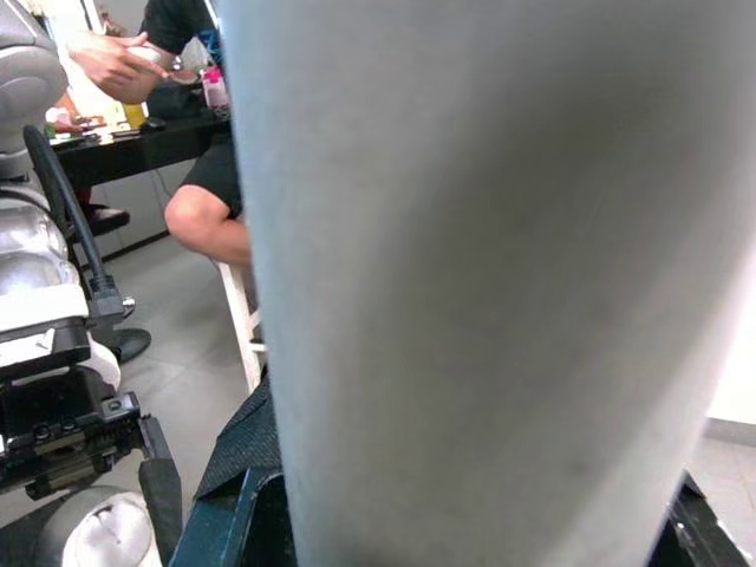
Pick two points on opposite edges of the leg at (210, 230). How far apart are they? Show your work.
Real span ≈ 11.0 cm
Endpoints: (196, 251), (228, 207)
Span in the image = √((228 − 196)² + (251 − 207)²) = 54 px
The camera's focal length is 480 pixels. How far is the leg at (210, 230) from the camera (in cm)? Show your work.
Depth = focal length × real span ÷ span in the image = 480 × 11.0 ÷ 54 = 97.8 cm
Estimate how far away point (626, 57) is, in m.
0.037
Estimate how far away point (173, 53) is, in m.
0.949
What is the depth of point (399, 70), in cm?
4.0
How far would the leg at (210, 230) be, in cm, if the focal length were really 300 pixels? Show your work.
Depth = focal length × real span ÷ span in the image = 300 × 11.0 ÷ 54 = 61.1 cm
